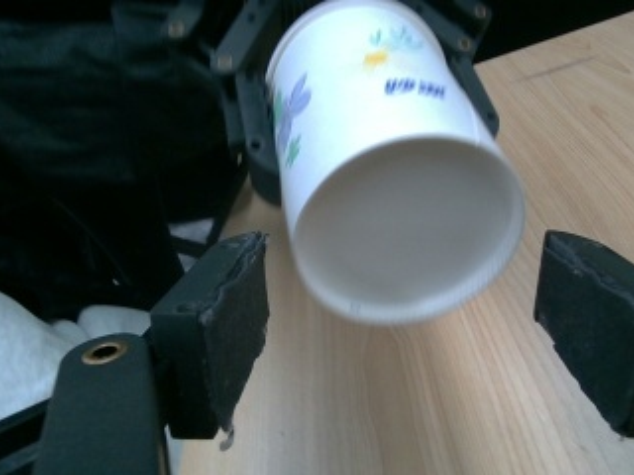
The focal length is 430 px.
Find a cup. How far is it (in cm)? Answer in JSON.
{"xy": [401, 192], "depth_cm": 9.3}
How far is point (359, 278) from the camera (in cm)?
10.4
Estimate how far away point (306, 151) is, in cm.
9.7
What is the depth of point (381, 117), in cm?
9.1
